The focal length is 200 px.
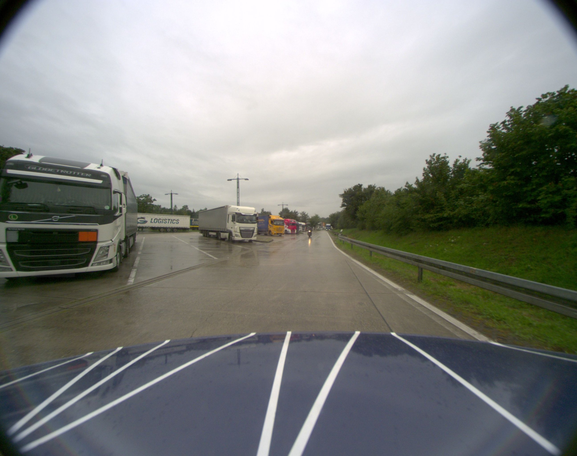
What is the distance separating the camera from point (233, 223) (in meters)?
20.9

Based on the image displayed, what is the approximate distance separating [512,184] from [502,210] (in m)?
1.94

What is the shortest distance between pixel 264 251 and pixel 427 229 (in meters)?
10.9

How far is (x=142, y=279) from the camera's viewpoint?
272 inches

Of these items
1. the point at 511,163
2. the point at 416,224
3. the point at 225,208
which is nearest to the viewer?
the point at 511,163

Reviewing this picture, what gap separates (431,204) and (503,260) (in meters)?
5.54

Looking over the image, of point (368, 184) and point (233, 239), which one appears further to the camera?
point (368, 184)

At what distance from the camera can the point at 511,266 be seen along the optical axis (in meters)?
5.89

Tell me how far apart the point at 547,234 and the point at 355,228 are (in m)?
33.8

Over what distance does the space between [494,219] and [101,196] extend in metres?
14.4

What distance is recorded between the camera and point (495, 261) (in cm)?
643

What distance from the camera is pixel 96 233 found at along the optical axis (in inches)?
242

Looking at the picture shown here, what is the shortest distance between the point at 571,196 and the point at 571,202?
0.59 ft

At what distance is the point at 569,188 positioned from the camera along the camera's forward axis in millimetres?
5435

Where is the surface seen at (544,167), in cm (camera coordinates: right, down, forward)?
(753, -184, 599)

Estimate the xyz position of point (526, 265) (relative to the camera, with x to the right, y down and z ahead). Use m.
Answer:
(6.47, 0.98, 5.55)

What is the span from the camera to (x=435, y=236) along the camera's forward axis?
437 inches

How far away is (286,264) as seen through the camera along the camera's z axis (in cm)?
887

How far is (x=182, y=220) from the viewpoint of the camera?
47557 mm

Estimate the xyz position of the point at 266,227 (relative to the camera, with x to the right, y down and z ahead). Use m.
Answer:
(-4.48, -0.53, 39.79)

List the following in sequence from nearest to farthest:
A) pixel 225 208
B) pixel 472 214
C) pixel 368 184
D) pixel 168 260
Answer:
pixel 472 214
pixel 168 260
pixel 225 208
pixel 368 184

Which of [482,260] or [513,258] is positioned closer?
[513,258]

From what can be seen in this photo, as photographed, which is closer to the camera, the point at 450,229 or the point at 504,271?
the point at 504,271
